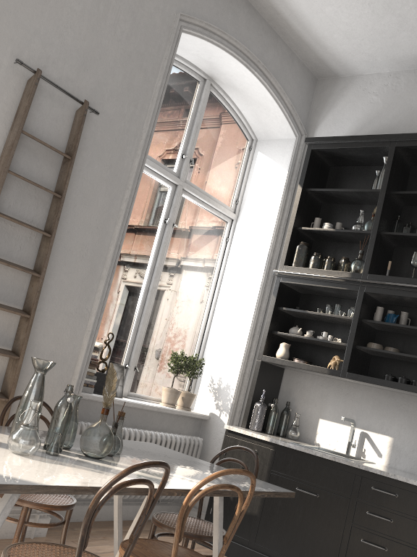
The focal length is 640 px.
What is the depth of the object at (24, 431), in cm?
264.8
